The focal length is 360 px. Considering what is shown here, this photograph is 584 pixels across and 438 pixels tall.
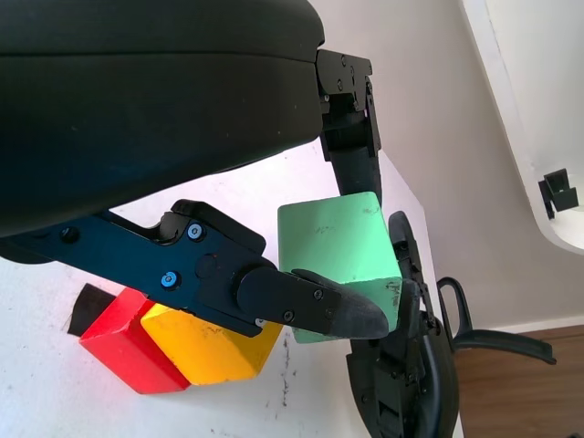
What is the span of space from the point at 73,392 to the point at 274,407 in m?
0.16

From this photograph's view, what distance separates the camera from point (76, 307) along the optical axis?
0.18m

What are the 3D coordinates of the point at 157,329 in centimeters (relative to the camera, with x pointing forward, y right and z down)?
(15.3, -5.8, 4.9)

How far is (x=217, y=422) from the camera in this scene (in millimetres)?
232

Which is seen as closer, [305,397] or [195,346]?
[195,346]

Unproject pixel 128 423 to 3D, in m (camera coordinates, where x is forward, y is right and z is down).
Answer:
(0.185, -0.085, 0.109)

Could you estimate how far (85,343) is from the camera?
17.5cm

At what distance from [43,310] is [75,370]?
0.109ft

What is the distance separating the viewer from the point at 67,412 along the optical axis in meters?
0.17

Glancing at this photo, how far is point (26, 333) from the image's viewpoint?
16.3 cm

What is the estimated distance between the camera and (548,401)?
139.1 centimetres

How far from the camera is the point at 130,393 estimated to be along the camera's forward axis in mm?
190

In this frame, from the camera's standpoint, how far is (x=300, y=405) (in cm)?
31.1

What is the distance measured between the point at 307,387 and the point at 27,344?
236mm

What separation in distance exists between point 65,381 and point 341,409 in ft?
0.91

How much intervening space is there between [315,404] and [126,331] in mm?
234

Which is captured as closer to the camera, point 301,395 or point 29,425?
point 29,425

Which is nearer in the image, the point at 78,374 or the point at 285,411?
the point at 78,374

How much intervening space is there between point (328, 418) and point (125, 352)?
0.24m

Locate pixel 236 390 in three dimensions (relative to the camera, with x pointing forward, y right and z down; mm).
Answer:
(254, -39, 124)

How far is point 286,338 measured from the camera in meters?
0.32
